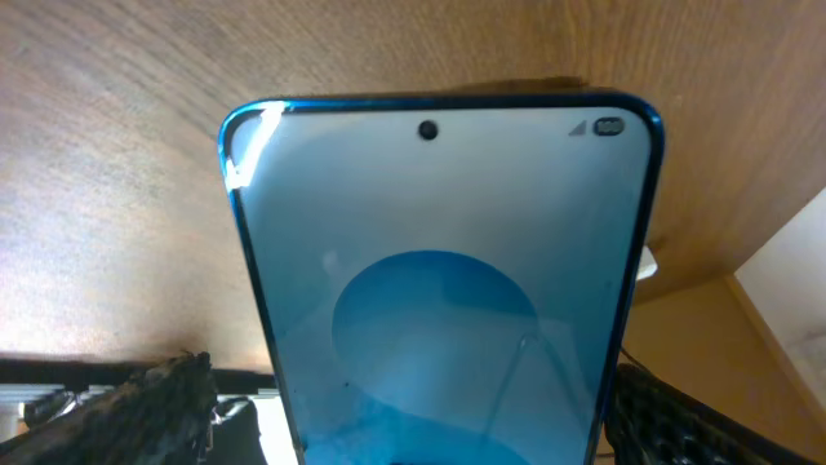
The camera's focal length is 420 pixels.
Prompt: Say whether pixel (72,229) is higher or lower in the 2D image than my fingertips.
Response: Higher

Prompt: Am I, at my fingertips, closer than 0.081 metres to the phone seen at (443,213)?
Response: Yes

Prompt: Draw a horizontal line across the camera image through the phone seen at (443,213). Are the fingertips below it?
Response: Yes

